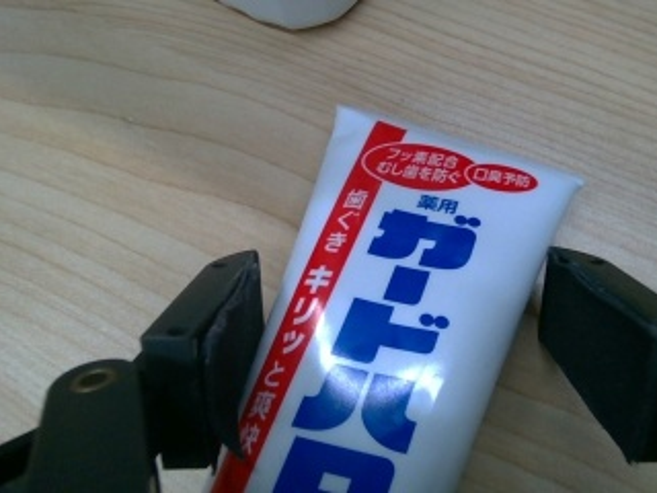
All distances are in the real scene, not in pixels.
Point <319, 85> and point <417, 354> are 8.1 cm apart.
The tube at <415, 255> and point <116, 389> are 5.9 cm apart.
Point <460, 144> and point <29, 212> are 11.7 cm apart.
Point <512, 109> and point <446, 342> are 6.9 cm apart.
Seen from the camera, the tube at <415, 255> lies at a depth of 9.3 cm.
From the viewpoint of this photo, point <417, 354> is 8.7 cm away.
